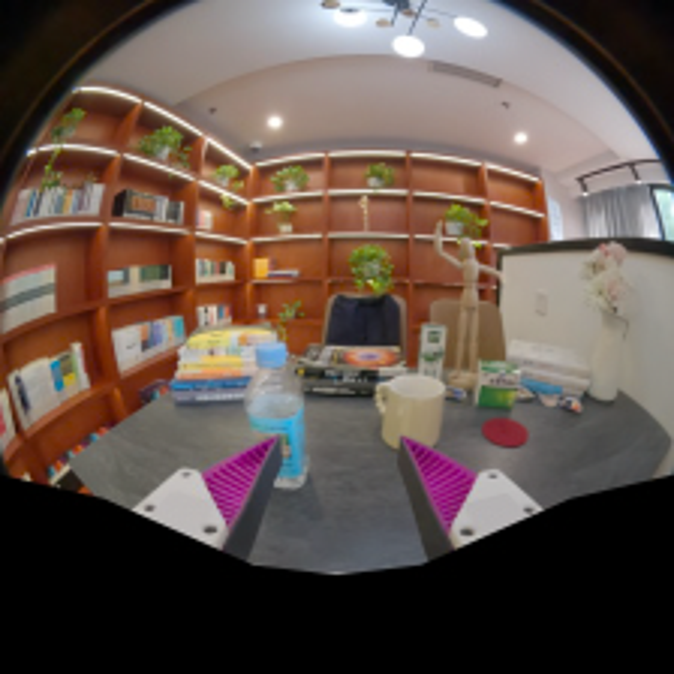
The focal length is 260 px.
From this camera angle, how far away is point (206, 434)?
1.176ft

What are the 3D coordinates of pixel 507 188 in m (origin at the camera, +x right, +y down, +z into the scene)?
(1.774, -1.554, 1.991)

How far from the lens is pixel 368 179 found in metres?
2.161

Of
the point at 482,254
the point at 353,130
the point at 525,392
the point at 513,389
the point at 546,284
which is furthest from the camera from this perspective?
the point at 482,254

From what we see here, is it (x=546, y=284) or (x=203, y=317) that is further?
(x=203, y=317)

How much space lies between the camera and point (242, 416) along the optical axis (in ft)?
1.404

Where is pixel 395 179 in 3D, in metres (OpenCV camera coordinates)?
(0.559, -1.534, 2.206)

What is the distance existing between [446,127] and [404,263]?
4.743ft

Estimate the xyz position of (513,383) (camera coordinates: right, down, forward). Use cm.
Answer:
(33.3, 9.2, 41.5)

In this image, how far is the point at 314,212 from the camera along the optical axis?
7.886 ft

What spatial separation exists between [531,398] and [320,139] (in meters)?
2.663

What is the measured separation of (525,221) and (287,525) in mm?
3073

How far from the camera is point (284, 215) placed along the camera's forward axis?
2401 mm

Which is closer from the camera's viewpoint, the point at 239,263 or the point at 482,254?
the point at 482,254

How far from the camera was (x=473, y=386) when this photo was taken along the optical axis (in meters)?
0.511

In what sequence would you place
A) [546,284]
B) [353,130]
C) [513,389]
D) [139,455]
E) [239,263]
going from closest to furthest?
1. [139,455]
2. [513,389]
3. [546,284]
4. [353,130]
5. [239,263]

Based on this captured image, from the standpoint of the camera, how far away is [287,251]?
2563 mm

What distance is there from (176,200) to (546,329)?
2488mm

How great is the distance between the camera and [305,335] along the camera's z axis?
2.630 meters

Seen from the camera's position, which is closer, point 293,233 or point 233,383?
point 233,383

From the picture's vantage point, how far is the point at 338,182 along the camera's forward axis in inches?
90.08

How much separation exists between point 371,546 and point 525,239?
297.2cm

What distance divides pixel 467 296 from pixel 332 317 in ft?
2.323
